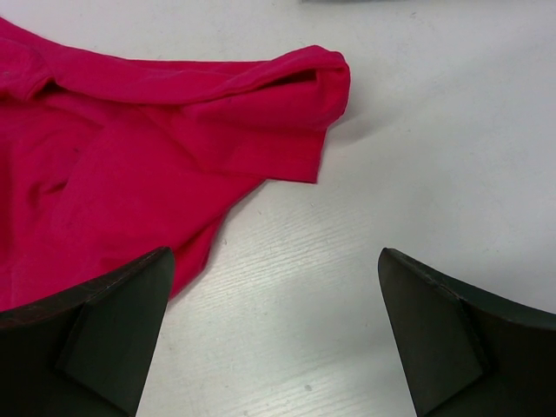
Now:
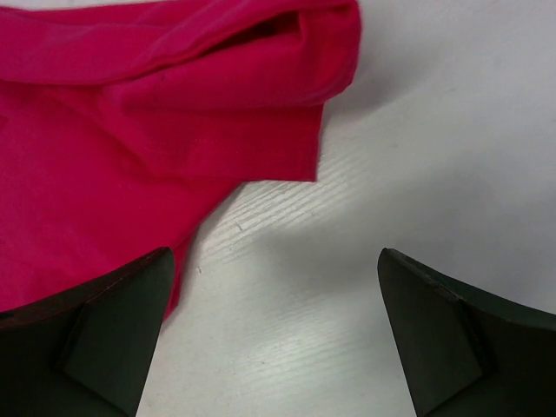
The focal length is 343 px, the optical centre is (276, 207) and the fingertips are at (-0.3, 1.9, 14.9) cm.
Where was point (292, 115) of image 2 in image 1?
[304, 137]
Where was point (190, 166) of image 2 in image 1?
[232, 164]
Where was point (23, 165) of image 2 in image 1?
[109, 156]
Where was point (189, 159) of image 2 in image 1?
[232, 159]
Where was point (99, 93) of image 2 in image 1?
[177, 111]
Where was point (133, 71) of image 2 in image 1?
[210, 96]
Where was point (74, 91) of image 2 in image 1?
[158, 110]
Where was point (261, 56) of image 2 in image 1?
[292, 92]
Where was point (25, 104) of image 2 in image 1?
[117, 117]
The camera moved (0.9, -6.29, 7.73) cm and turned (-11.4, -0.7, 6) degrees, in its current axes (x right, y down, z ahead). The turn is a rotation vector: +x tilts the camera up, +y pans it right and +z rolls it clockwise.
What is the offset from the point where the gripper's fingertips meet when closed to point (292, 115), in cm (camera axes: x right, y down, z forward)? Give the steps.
In image 1: (304, 137)
Lens distortion: small
With the camera's turn undone = (304, 137) rotated by (11.4, 0.7, -6) degrees = (298, 59)
Parallax in y = 59 - 115 = -56 px
Pixels from centre = 59 - 207 = -148 px
Depth = (focal length × move down - pixels from centre × move ahead) / parallax = (343 × (-6.29) - (-148) × 7.73) / (-56) = (-2157.47 - (-1144.04)) / (-56) = -1013.43 / (-56) = 18.1 cm
Right of the camera = (x - centre x) × depth / focal length = (292 - 276) × 18.1 / 343 = 0.8 cm
Down from the camera = (y - centre y) × depth / focal length = (115 - 207) × 18.1 / 343 = -4.9 cm
From the fingertips = (right, down, depth) - fingertips = (0.8, -4.9, 18.1) - (-0.3, 1.9, 14.9) = (1.1, -6.8, 3.2) cm
Between the fingers? no
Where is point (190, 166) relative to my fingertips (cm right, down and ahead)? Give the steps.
In image 1: (232, 164)
Lens distortion: small
With the camera's turn undone = (232, 164) rotated by (11.4, 0.7, -6) degrees = (226, 97)
Parallax in y = 97 - 166 = -69 px
Pixels from centre = 97 - 207 = -110 px
Depth = (focal length × move down - pixels from centre × move ahead) / parallax = (343 × (-6.29) - (-110) × 7.73) / (-69) = (-2157.47 - (-850.3)) / (-69) = -1307.17 / (-69) = 18.9 cm
Right of the camera = (x - centre x) × depth / focal length = (190 - 276) × 18.9 / 343 = -4.7 cm
Down from the camera = (y - centre y) × depth / focal length = (166 - 207) × 18.9 / 343 = -2.3 cm
From the fingertips = (right, down, depth) - fingertips = (-4.7, -2.3, 18.9) - (-0.3, 1.9, 14.9) = (-4.4, -4.2, 4.0) cm
Between the fingers? no
